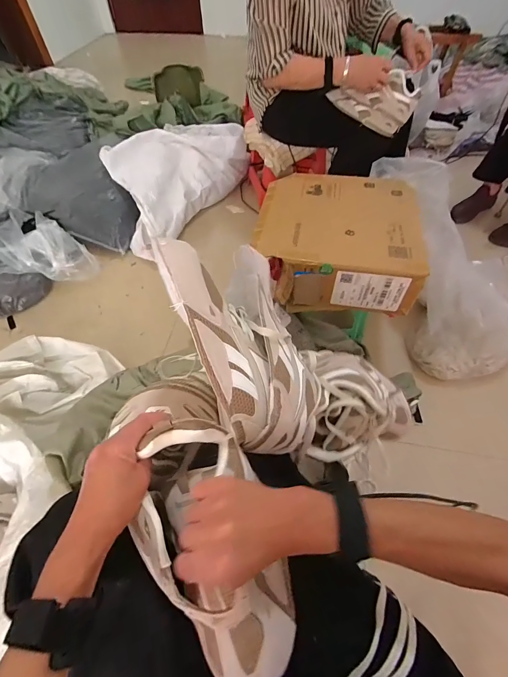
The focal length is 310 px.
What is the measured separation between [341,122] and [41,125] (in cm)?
140.3

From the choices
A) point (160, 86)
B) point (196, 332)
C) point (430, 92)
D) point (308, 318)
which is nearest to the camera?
point (196, 332)

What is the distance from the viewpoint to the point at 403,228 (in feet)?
2.363

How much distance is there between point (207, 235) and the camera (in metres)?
1.298

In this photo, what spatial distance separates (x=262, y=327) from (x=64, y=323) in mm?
960

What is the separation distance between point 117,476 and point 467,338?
0.900 m

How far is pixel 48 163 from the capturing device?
130.3 centimetres

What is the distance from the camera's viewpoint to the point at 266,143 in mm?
1177

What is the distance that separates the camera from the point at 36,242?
1.072 m

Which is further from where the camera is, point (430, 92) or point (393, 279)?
point (430, 92)

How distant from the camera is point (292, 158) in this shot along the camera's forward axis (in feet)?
3.951

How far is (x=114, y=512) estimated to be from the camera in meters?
0.259

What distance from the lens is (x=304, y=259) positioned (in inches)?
26.52

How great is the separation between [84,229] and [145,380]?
0.776 m

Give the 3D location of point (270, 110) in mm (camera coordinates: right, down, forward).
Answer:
(58, -798, 1094)

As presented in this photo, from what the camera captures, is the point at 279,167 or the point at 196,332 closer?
the point at 196,332

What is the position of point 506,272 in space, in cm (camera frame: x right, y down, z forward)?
(85.3, -22.3, 105.4)

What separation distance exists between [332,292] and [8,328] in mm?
1043

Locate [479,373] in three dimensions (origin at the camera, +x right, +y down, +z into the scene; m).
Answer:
(0.615, 0.095, 0.850)

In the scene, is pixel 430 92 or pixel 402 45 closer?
pixel 402 45

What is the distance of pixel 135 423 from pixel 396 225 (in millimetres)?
708

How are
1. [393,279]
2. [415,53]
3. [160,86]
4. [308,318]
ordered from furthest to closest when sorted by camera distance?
[160,86]
[415,53]
[308,318]
[393,279]

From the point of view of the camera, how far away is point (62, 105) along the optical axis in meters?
1.508
